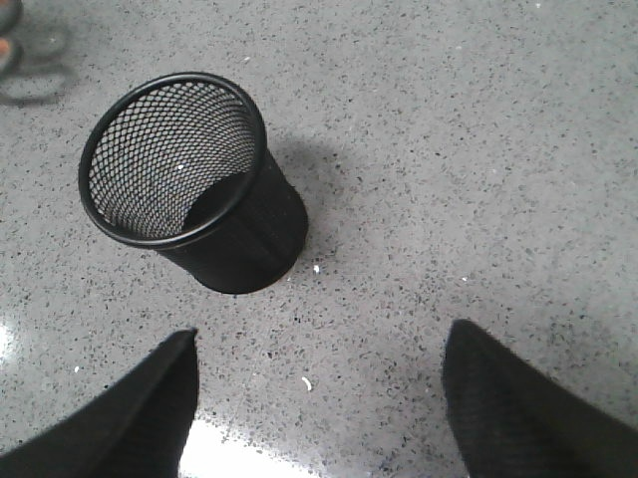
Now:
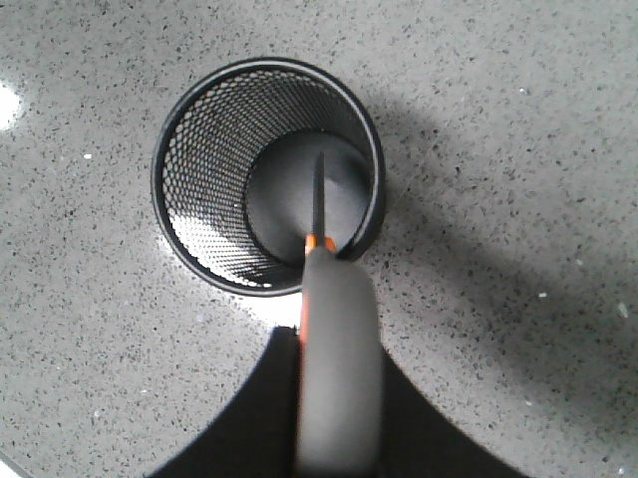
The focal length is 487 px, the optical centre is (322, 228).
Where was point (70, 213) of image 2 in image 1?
[24, 296]
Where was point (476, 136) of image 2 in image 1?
[367, 150]
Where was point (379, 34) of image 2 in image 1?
[276, 99]
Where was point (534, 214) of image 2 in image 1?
[430, 195]
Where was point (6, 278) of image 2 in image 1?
out of view
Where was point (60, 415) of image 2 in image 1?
out of view
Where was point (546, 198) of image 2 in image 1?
[436, 181]
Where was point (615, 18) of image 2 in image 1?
[450, 48]
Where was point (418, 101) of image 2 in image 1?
[316, 136]
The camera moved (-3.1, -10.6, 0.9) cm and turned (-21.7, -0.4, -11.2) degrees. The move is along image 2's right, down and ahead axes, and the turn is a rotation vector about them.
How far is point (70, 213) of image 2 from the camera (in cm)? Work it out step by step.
In image 1: (24, 296)
Lens distortion: small
Corrected for the turn = (24, 296) rotated by (21.7, 0.4, 11.2) degrees = (27, 48)
Parallax in y = 48 − 213 = -165 px
Pixels from centre = 48 − 228 = -180 px
Depth = (focal length × move down − pixels from centre × move ahead) ÷ parallax = (487 × (-10.6) − (-180) × 0.9) ÷ (-165) = (-5162.2 − (-162)) ÷ (-165) = -5000.2 ÷ (-165) = 30.3 cm
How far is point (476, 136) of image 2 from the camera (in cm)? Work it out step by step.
In image 1: (367, 150)
Lens distortion: small
Corrected for the turn = (367, 150) rotated by (21.7, 0.4, 11.2) degrees = (414, -48)
Parallax in y = -48 − 136 = -184 px
Pixels from centre = -48 − 228 = -276 px
Depth = (focal length × move down − pixels from centre × move ahead) ÷ parallax = (487 × (-10.6) − (-276) × 0.9) ÷ (-184) = (-5162.2 − (-248.4)) ÷ (-184) = -4913.8 ÷ (-184) = 26.7 cm
